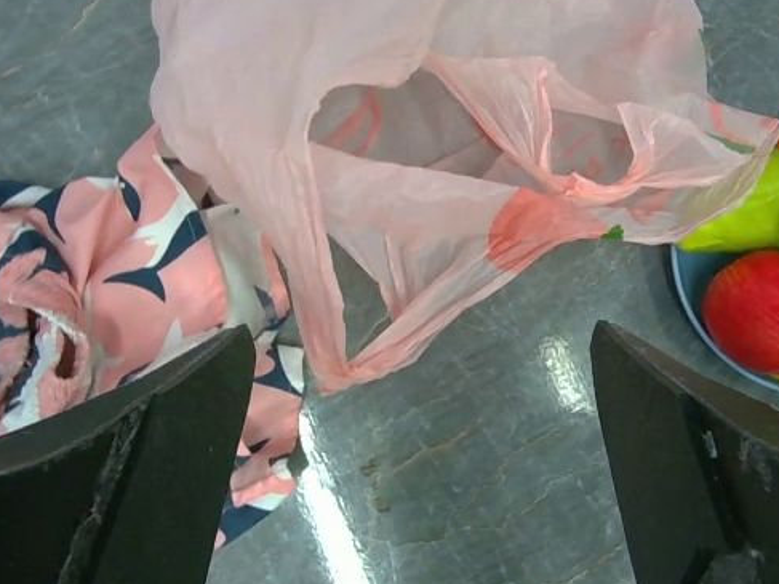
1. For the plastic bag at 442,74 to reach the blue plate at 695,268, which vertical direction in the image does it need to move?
Down
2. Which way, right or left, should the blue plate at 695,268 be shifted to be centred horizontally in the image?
Left
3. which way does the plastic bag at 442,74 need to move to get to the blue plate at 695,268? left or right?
Right
